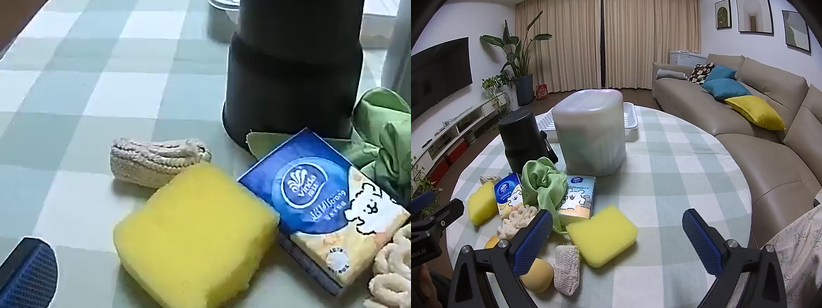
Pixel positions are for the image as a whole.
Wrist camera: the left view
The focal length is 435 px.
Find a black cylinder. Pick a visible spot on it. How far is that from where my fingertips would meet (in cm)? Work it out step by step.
Where the fingertips would meet: at (231, 235), depth: about 13.1 cm
Black cylinder: at (296, 38), depth: about 21.5 cm
Ahead = object depth - fingertip depth = 21.5 - 13.1 = 8.4 cm
Right of the fingertips: about 3.3 cm
Down from the fingertips: about -7.7 cm
Distance = sqrt(ahead^2 + right^2 + down^2) = sqrt(8.4^2 + 3.3^2 + (-7.7)^2) = 11.9 cm
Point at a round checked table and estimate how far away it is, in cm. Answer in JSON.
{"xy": [110, 94], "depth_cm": 30.4}
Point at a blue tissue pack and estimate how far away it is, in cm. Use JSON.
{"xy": [324, 210], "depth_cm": 19.4}
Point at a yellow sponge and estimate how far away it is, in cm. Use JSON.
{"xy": [195, 245], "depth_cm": 18.1}
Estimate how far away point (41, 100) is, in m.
0.296
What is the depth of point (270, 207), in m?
0.197
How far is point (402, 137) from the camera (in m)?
0.200
